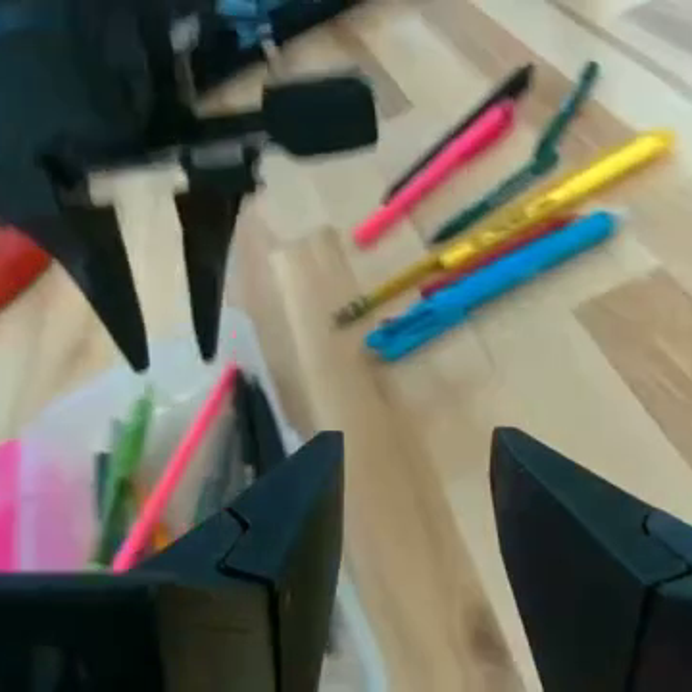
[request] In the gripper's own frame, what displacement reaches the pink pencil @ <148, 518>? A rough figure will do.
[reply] Left: 0.11 metres; down: 0.11 metres; forward: 0.14 metres
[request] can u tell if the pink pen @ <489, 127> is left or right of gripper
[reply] Right
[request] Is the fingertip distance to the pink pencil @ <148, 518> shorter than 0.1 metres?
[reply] Nope
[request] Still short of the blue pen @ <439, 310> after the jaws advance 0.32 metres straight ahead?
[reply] Nope
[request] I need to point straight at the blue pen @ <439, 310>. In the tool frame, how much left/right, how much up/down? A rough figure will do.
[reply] Right: 0.03 metres; down: 0.03 metres
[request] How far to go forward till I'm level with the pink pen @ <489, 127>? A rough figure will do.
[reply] Approximately 0.31 metres
